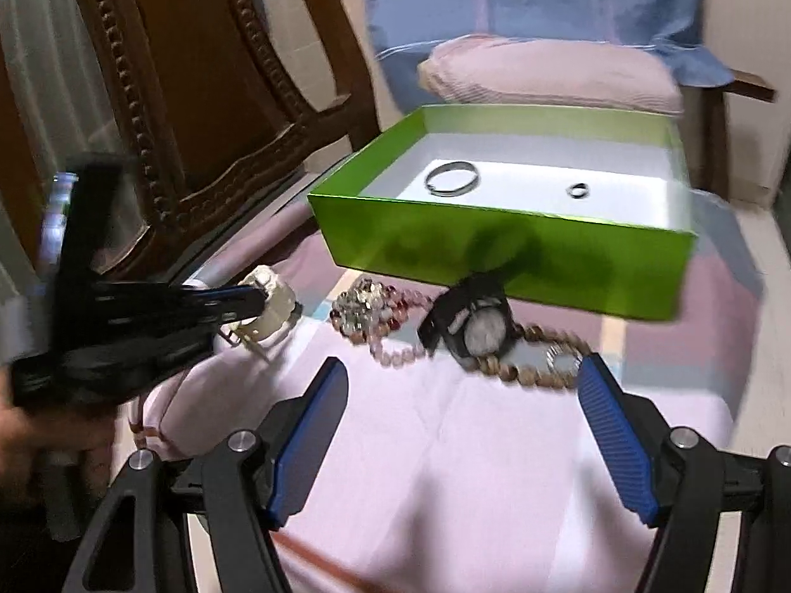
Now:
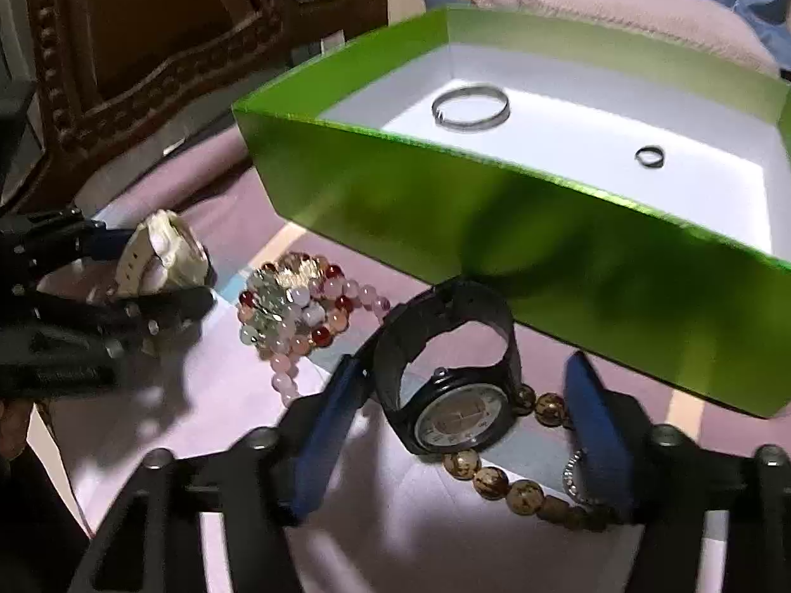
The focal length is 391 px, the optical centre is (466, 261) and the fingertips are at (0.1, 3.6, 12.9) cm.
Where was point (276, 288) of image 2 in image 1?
[356, 304]
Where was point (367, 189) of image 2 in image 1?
[401, 237]
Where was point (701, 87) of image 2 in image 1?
[609, 134]
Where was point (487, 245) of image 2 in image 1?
[482, 256]
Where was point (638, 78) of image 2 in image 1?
[562, 138]
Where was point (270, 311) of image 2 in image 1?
[358, 316]
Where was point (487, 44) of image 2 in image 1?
[455, 131]
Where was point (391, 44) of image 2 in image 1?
[392, 141]
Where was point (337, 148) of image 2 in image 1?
[375, 214]
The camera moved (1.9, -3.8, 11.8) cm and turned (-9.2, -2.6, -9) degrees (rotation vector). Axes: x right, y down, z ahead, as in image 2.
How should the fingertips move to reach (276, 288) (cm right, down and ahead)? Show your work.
Match in image 1: (356, 304)
Lens distortion: too large to triangulate
Depth ≈ 16.0 cm
Right of the camera ≈ -8.5 cm
Down from the camera ≈ 1.2 cm
From the fingertips = (right, down, depth) - fingertips = (-8.5, 1.2, 16.0) - (0.1, 3.6, 12.9) = (-8.6, -2.4, 3.1) cm
Is that point where the fingertips would close? no
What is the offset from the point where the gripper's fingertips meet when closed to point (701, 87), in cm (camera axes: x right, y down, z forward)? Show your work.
Match in image 1: (609, 134)
Lens distortion: too large to triangulate
Depth ≈ 21.3 cm
Right of the camera ≈ 16.2 cm
Down from the camera ≈ -12.0 cm
From the fingertips = (right, down, depth) - fingertips = (16.2, -12.0, 21.3) - (0.1, 3.6, 12.9) = (16.1, -15.6, 8.4) cm
Is that point where the fingertips would close? no
